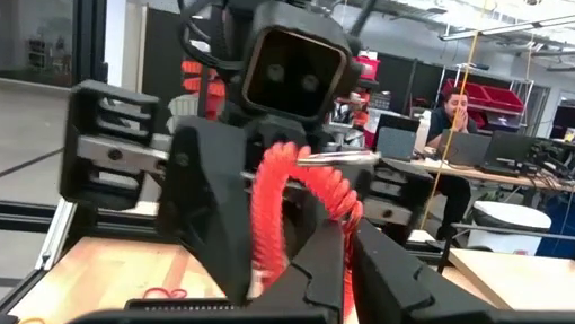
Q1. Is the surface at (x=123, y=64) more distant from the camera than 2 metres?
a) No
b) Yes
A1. b

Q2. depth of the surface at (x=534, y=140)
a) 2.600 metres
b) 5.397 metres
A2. a

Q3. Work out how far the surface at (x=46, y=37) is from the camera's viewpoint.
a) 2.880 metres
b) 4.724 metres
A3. b

